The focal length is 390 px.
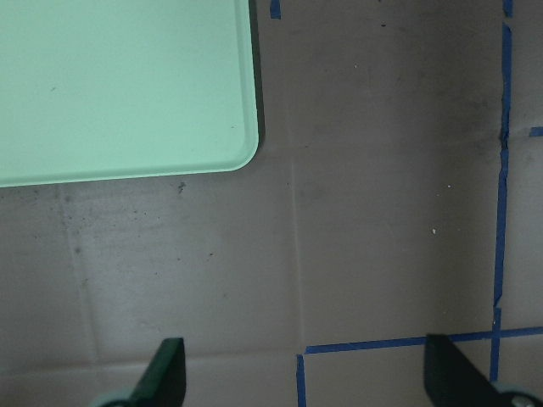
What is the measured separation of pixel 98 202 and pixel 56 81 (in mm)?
130

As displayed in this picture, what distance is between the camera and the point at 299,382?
1.593 ft

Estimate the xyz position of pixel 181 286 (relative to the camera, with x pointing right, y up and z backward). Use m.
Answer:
(-0.105, -0.094, -0.454)

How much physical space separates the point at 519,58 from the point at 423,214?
0.190 metres

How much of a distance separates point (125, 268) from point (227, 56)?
0.851 ft

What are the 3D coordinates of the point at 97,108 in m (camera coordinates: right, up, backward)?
(-0.181, 0.100, -0.408)

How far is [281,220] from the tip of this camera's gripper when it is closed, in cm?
28.3

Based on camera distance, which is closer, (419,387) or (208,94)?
(208,94)

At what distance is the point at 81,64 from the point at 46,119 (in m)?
0.068

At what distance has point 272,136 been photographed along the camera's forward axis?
0.421 m

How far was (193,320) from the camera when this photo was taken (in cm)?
46.4

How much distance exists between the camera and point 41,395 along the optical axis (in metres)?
0.480

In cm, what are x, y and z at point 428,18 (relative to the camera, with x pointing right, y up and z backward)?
(15.8, 19.0, -40.0)

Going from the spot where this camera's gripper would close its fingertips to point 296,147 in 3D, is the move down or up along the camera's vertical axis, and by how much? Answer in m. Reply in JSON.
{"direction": "up", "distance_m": 0.120}

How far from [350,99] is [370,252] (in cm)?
17.2

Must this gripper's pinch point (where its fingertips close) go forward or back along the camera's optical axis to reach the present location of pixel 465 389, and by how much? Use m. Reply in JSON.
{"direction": "back", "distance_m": 0.047}

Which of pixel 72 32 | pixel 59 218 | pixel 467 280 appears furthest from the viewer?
pixel 467 280

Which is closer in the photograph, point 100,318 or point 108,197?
point 108,197

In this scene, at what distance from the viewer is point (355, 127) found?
0.421 metres

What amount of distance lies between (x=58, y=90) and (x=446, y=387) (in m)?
0.429

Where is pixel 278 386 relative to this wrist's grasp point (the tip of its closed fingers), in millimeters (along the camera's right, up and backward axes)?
(-5, -166, -325)

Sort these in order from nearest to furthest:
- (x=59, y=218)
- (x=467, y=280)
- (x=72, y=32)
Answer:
(x=72, y=32) → (x=59, y=218) → (x=467, y=280)

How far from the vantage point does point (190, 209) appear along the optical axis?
436mm

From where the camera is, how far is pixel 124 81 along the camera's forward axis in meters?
0.404

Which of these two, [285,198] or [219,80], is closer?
[219,80]

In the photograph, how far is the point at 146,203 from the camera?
43.3 cm

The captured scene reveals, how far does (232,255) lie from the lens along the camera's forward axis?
0.448m
